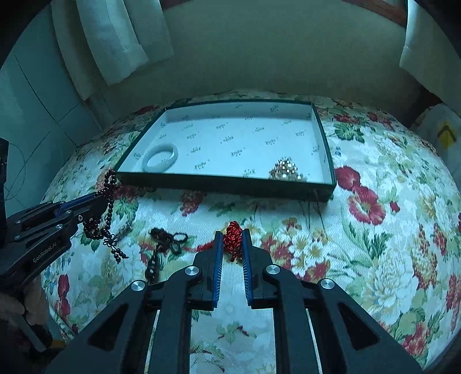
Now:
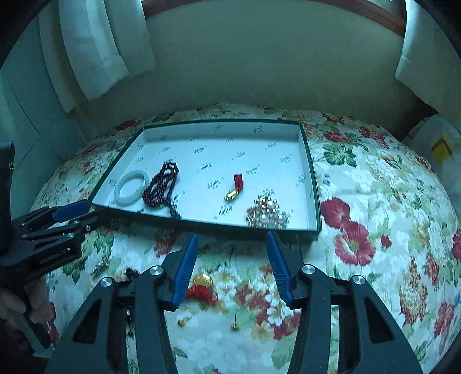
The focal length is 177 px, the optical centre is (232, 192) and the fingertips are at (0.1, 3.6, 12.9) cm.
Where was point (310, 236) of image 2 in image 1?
[326, 192]
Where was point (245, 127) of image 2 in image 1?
[262, 107]
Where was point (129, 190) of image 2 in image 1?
[155, 161]
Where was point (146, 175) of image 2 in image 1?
[174, 146]
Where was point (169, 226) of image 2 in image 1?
[195, 189]
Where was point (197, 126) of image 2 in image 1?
[217, 106]
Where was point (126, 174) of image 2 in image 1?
[152, 148]
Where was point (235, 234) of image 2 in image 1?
[258, 192]
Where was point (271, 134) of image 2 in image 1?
[286, 113]
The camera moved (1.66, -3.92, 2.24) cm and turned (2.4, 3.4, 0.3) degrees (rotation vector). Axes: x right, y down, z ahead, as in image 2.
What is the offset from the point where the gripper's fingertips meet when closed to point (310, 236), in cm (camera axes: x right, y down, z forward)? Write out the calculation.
Same point in image 1: (326, 192)
Lens distortion: too large to triangulate
Depth by eye ~ 16.4 cm
Right of the camera ~ 7.9 cm
Down from the camera ~ 4.4 cm
From the fingertips = (right, down, depth) - fingertips = (7.9, 4.4, 16.4) - (0.1, 3.6, 12.9) = (7.8, 0.8, 3.5) cm
Between the fingers? no
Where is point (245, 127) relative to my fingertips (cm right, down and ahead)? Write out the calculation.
Same point in image 1: (262, 107)
Lens distortion: too large to triangulate
Depth by eye ~ 31.2 cm
Right of the camera ~ 2.3 cm
Down from the camera ~ -12.1 cm
From the fingertips = (right, down, depth) - fingertips = (2.3, -12.1, 31.2) - (0.1, 3.6, 12.9) = (2.2, -15.7, 18.3) cm
Between the fingers? no
